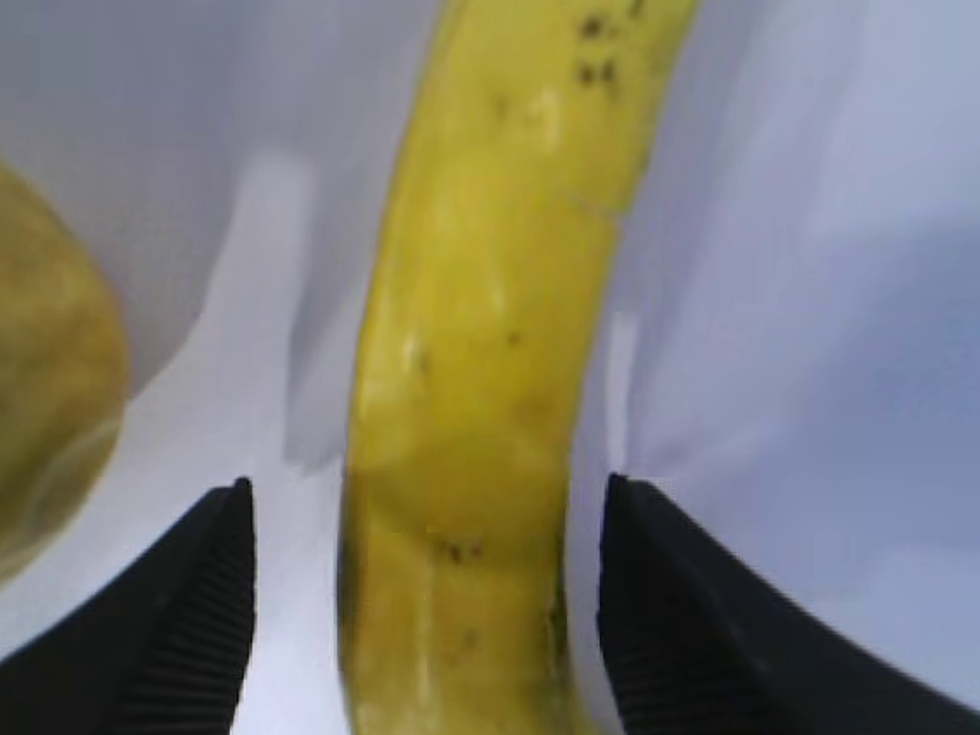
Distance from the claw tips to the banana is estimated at 5.7 cm.
